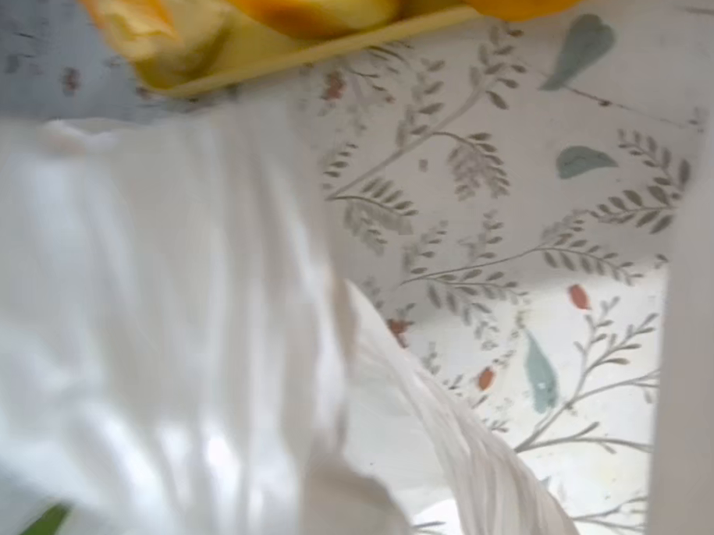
* **proximity winner the spot at <185, 89> vs the spot at <49, 1>:** The spot at <185, 89>
* **the spot at <635, 3> depth estimate:** 18.0 cm
* **range the spot at <644, 74> to the spot at <480, 90>:** 6.6 cm
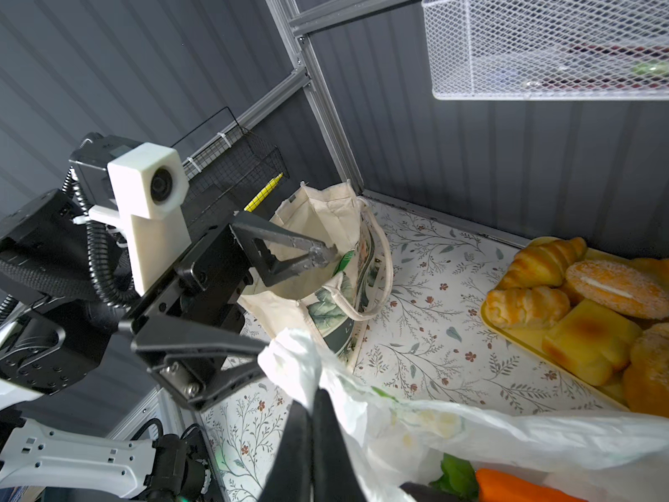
* **proximity winner the spot at <39, 111> vs the spot at <534, 97>:** The spot at <534, 97>
* **the spot at <393, 354> depth estimate:** 56.2 cm
* **range the spot at <39, 111> to the spot at <439, 253>:** 81.2 cm
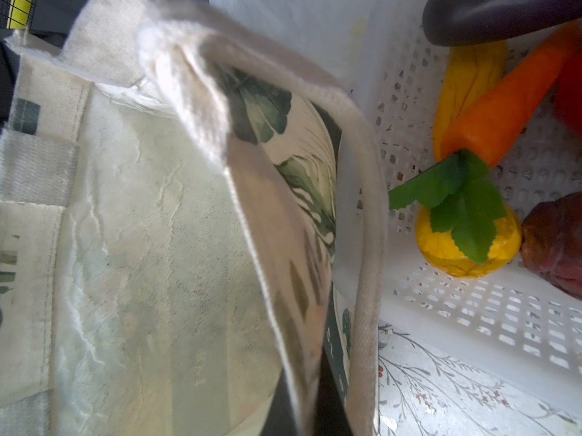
* **proximity winner the spot at <83, 158> vs the spot at <575, 287>:** The spot at <575, 287>
* **the spot at <47, 306> depth estimate:** 17.9 cm
* **range the spot at <83, 185> to the spot at <575, 287>:** 30.3 cm
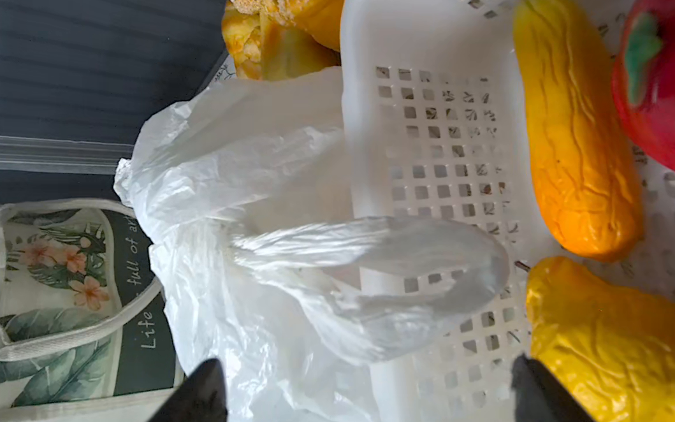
* **proximity winner the spot at <59, 349> vs the spot at <599, 412>:** The spot at <599, 412>
* **the spot at <62, 347> depth estimate:** 46.4 cm
* **range the spot at <59, 349> to the spot at <544, 337>:** 45.7 cm
